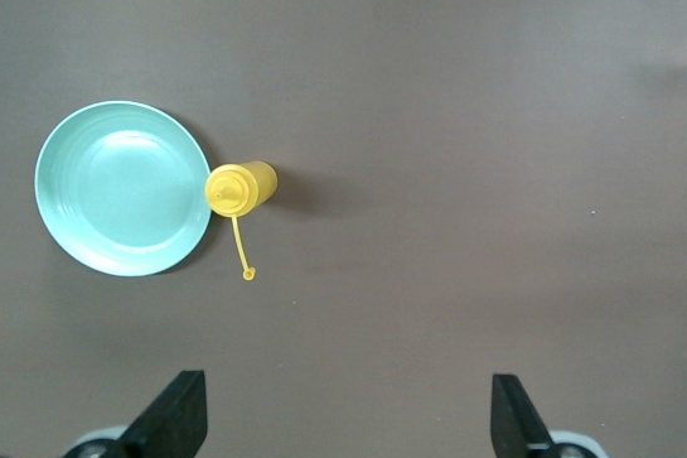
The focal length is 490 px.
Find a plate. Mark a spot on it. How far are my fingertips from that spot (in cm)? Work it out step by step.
Where the fingertips would meet: at (352, 384), depth ≈ 16.4 cm
Plate: at (120, 172), depth ≈ 56.4 cm
Forward = object depth - fingertip depth = 56.4 - 16.4 = 40.0 cm
Right of the fingertips ≈ -29.7 cm
Down from the fingertips ≈ -10.0 cm
Distance = √(forward² + right² + down²) = √(40.0² + (-29.7)² + (-10.0)²) = 50.8 cm
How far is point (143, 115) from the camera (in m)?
0.545
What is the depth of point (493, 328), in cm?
60.9
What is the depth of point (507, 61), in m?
0.564
